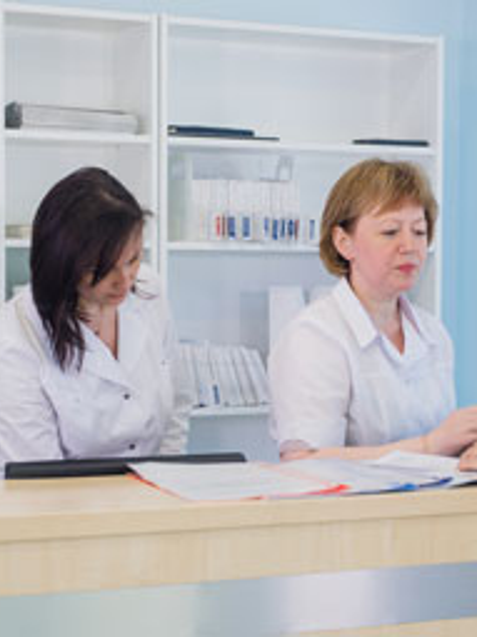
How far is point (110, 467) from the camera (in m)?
2.076
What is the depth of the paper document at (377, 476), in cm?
205.9
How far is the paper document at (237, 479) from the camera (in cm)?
199.2
